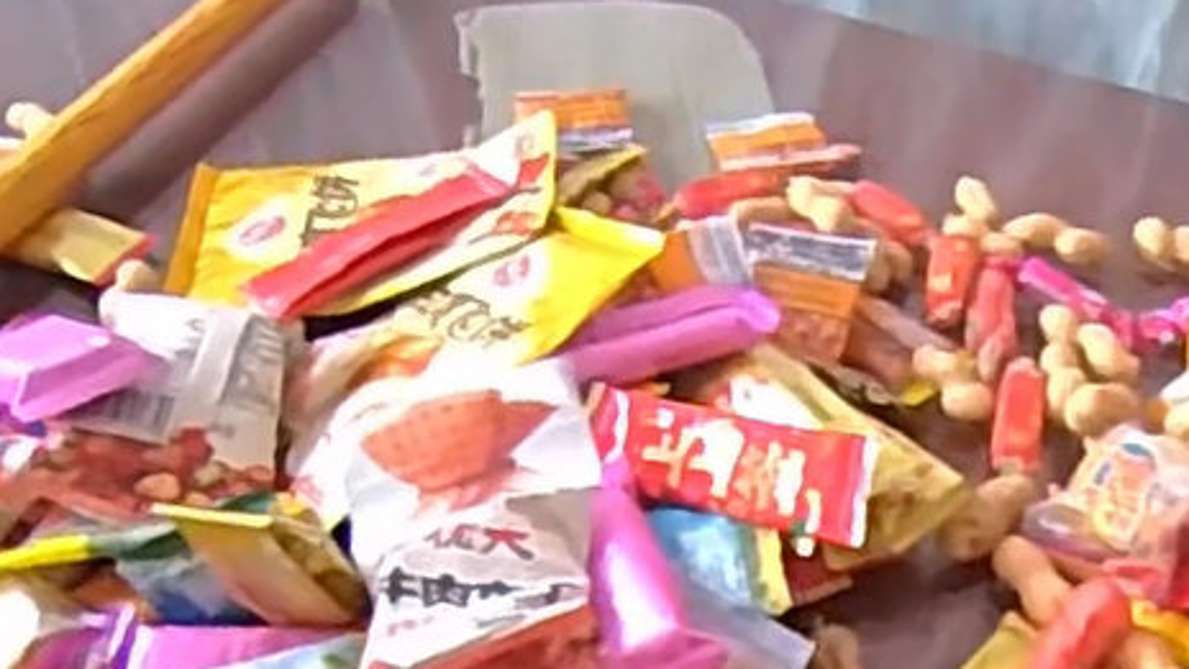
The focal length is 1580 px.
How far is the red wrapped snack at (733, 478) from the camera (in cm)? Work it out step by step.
Opposite edges: (595, 442), (870, 497)
Real span ≈ 8.9 cm
Apparent span = √((870 − 595)² + (497 − 442)²) = 280 px
Distance = focal length × real span / apparent span = 1580 × 8.9 / 280 = 50.2 cm
